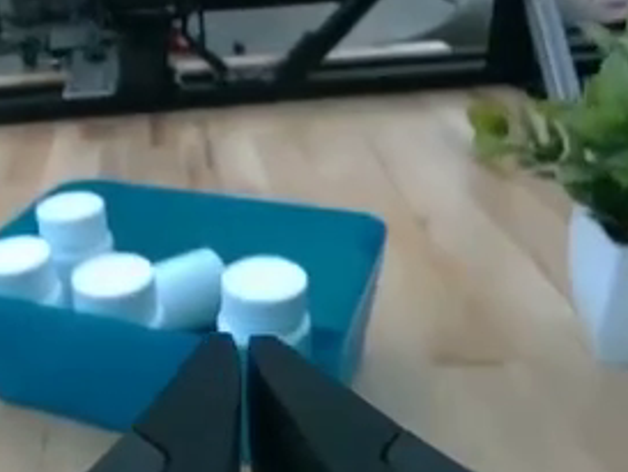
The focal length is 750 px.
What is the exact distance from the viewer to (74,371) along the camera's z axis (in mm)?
289

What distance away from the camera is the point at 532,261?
0.418m

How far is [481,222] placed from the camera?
0.449 m

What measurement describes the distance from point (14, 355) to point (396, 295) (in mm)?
189

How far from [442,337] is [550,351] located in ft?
0.151

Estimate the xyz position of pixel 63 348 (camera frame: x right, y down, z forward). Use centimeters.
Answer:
(-10.1, 4.5, 28.6)

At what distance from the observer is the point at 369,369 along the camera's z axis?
0.339 metres

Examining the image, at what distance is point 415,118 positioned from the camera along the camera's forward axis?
57.3cm

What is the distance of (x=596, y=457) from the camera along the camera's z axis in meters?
0.305

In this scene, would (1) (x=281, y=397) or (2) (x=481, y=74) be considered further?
(2) (x=481, y=74)

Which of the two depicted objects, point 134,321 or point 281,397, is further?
point 134,321

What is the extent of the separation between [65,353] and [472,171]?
12.02 inches

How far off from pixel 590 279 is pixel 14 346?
265mm

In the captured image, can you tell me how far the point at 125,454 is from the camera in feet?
0.222

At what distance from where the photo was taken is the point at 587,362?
1.153ft

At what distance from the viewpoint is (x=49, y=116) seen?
56.8 cm

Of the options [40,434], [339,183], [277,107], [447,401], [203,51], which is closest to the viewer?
[40,434]

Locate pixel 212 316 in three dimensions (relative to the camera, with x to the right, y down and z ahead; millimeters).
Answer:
(-47, 37, 336)

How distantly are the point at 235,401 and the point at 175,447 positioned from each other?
13 millimetres

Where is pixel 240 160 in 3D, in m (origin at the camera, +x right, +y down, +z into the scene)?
(-0.052, -0.052, 0.512)

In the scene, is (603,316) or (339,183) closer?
(603,316)

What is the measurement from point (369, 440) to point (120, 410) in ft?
0.781

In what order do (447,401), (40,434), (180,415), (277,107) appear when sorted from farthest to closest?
(277,107) > (447,401) > (40,434) > (180,415)
